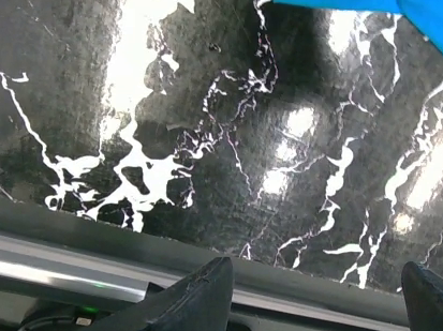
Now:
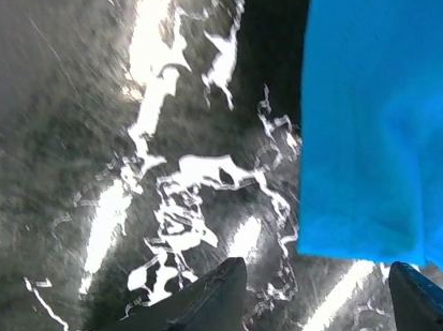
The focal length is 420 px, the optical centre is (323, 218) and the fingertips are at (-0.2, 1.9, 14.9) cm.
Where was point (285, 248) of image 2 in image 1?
[262, 13]
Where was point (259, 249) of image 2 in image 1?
[236, 16]
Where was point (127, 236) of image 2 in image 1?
[105, 1]
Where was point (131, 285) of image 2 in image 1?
[111, 75]
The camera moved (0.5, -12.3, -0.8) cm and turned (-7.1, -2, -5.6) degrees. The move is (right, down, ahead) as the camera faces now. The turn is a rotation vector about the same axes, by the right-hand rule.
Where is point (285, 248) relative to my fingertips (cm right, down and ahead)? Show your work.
Match in image 1: (262, 13)
Lens distortion: small
Without the rotation = (262, 13) rotated by (7.1, 2, 5.6) degrees = (297, -60)
Disparity in y = -60 - 248 = -308 px
Pixels from centre = -60 - 218 = -278 px
Depth = (focal length · move down - pixels from centre · move ahead) / disparity = (420 · (-12.3) - (-278) · (-0.8)) / (-308) = (-5166 - 222.4) / (-308) = -5388.4 / (-308) = 17.5 cm
Right of the camera = (x - centre x) · depth / focal length = (285 - 323) · 17.5 / 420 = -1.6 cm
Down from the camera = (y - centre y) · depth / focal length = (248 - 218) · 17.5 / 420 = 1.2 cm
From the fingertips = (right, down, depth) - fingertips = (-1.6, 1.2, 17.5) - (-0.2, 1.9, 14.9) = (-1.4, -0.7, 2.6) cm
Between the fingers? no
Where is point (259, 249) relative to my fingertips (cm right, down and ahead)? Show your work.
Match in image 1: (236, 16)
Lens distortion: small
Without the rotation = (236, 16) rotated by (7.1, 2, 5.6) degrees = (269, -59)
Disparity in y = -59 - 249 = -308 px
Pixels from centre = -59 - 218 = -277 px
Depth = (focal length · move down - pixels from centre · move ahead) / disparity = (420 · (-12.3) - (-277) · (-0.8)) / (-308) = (-5166 - 221.6) / (-308) = -5387.6 / (-308) = 17.5 cm
Right of the camera = (x - centre x) · depth / focal length = (259 - 323) · 17.5 / 420 = -2.7 cm
Down from the camera = (y - centre y) · depth / focal length = (249 - 218) · 17.5 / 420 = 1.3 cm
From the fingertips = (right, down, depth) - fingertips = (-2.7, 1.3, 17.5) - (-0.2, 1.9, 14.9) = (-2.5, -0.6, 2.6) cm
Between the fingers? no
